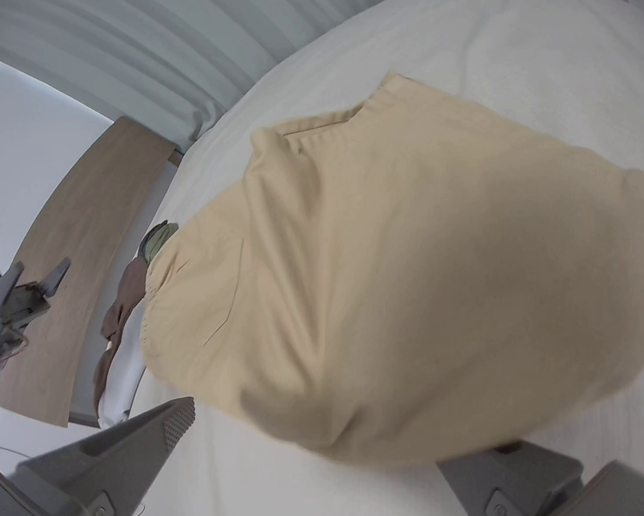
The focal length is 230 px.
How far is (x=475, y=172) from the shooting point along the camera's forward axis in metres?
0.124

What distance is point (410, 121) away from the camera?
0.579 ft

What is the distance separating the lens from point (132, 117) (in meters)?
0.913

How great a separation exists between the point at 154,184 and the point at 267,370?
1.297 metres

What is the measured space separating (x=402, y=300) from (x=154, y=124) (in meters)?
1.500

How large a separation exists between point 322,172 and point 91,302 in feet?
3.258

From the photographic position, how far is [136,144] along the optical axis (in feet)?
3.109

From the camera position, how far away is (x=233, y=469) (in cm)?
12.3

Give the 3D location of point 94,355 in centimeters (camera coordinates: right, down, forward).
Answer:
(-83.6, 33.9, 54.9)

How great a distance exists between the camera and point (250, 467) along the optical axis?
0.117 m

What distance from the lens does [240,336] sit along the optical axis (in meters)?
0.143

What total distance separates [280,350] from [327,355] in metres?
0.028

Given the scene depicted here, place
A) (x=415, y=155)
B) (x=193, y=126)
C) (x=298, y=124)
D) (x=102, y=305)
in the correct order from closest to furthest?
(x=415, y=155) < (x=298, y=124) < (x=102, y=305) < (x=193, y=126)

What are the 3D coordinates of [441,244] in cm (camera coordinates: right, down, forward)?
(6.3, -0.8, 11.5)

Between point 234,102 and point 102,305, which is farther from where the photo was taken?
point 234,102

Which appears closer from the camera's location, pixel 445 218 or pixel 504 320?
pixel 504 320

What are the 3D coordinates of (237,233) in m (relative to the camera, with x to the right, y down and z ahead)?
(-0.084, -0.026, 0.220)

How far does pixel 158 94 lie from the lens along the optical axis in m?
0.880

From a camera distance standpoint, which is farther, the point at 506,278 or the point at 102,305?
the point at 102,305

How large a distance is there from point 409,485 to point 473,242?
0.121 meters

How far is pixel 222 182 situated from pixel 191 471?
1.496ft

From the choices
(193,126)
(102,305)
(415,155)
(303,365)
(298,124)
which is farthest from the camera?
(193,126)

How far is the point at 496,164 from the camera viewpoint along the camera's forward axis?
0.384 feet
